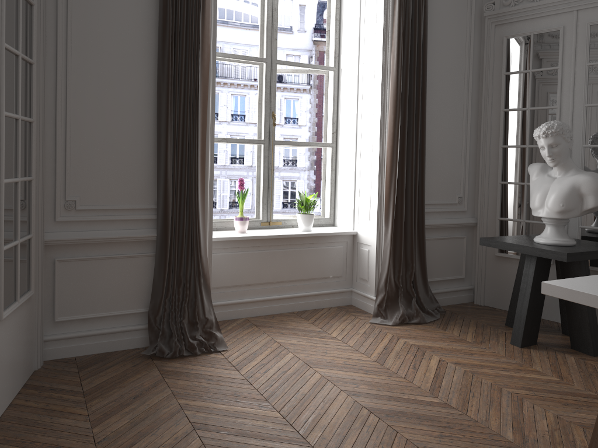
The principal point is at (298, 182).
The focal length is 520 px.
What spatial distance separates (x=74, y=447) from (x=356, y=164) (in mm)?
3192

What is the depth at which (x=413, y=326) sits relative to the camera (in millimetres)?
4179

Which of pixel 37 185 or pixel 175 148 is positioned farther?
pixel 175 148

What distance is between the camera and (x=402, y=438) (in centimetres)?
246

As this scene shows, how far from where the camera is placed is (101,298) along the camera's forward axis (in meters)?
3.45

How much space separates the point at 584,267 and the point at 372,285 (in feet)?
5.43

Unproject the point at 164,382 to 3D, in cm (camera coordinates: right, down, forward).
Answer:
(-78, 117, 301)

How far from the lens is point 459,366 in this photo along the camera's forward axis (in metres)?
3.38

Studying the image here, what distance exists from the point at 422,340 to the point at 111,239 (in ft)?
7.73

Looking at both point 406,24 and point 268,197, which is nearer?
point 406,24

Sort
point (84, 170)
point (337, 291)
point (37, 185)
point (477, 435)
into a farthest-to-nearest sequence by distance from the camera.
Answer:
point (337, 291), point (84, 170), point (37, 185), point (477, 435)

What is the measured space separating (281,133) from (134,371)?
5.07 metres

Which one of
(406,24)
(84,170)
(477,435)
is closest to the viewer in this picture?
(477,435)

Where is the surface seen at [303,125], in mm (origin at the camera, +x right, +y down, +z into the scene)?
(76, -862, 7879)

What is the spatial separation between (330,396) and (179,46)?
2459 mm

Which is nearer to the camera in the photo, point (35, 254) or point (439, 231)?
point (35, 254)

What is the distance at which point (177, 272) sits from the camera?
3576 millimetres

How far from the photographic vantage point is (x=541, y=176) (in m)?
3.98

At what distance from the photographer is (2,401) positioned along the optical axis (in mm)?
2589

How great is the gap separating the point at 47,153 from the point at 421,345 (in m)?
2.87

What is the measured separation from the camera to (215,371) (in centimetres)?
318

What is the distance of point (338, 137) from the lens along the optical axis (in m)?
5.02

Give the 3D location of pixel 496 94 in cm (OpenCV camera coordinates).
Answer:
(183, -82, 479)
